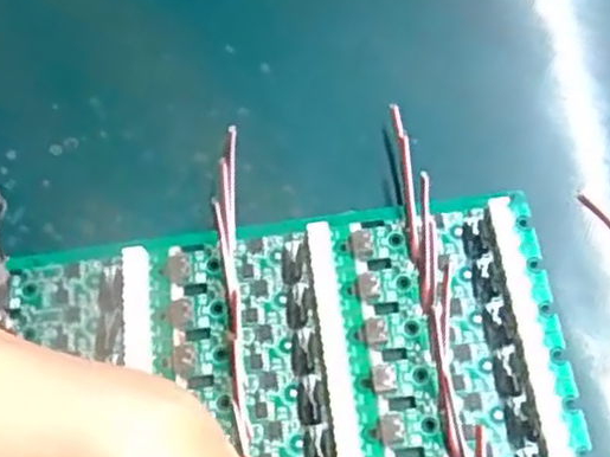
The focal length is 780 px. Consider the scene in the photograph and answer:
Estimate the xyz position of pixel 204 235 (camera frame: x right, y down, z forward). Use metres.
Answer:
(-0.035, 0.002, 0.276)

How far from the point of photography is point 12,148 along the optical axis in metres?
0.296

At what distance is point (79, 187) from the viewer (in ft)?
0.955

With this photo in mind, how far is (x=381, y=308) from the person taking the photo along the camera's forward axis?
0.857 feet

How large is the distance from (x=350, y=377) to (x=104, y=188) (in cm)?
11.5

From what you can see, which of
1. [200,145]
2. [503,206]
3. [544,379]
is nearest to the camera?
[544,379]

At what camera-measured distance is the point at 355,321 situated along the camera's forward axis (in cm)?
25.9

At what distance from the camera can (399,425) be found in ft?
0.799

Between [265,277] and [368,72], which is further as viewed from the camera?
[368,72]

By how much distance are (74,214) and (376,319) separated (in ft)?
0.378

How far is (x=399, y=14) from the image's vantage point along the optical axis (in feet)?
1.047

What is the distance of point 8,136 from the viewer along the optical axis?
0.298 m

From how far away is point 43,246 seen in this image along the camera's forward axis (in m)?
0.280

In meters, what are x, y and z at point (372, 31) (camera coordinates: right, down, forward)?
(0.027, -0.079, 0.315)

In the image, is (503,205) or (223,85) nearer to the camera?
(503,205)

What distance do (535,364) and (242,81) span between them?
15.2cm

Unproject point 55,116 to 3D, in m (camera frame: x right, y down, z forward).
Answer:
(-0.095, -0.042, 0.303)

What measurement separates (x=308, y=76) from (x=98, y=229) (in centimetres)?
9.8

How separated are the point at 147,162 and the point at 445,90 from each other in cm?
11.7

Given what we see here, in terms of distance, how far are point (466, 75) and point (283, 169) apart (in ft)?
0.268

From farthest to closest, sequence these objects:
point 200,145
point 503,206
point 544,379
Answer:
point 200,145, point 503,206, point 544,379

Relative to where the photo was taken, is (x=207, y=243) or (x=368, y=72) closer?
(x=207, y=243)

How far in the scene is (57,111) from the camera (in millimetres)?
303
